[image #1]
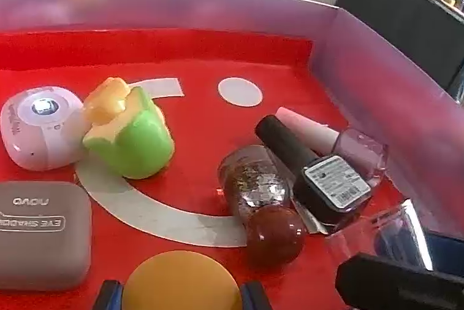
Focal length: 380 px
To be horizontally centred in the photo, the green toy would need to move right.
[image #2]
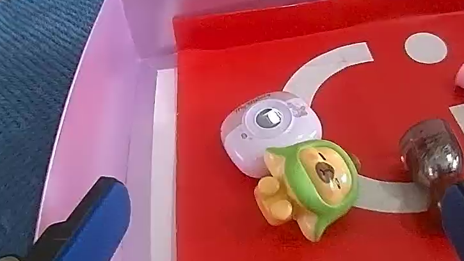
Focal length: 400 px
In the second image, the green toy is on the right.
